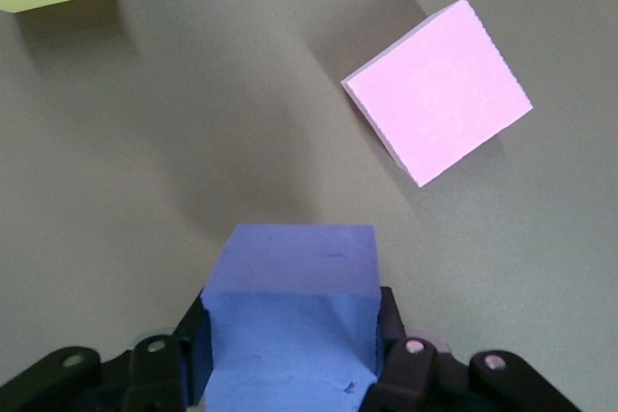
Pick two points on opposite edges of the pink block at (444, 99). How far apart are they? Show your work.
Physical size ~ 6.0 cm
Endpoints: (401, 38), (477, 146)
Size in the image = sqrt((477 - 401)**2 + (146 - 38)**2) = 132 px
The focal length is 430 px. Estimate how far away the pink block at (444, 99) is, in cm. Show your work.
Depth = focal length * physical size / size in the image = 430 * 6.0 / 132 = 19.5 cm
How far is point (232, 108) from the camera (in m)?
0.253
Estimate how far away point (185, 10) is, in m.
0.244
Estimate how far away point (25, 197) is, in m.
0.262
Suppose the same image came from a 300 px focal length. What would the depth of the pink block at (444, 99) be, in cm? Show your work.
Depth = focal length * physical size / size in the image = 300 * 6.0 / 132 = 13.6 cm
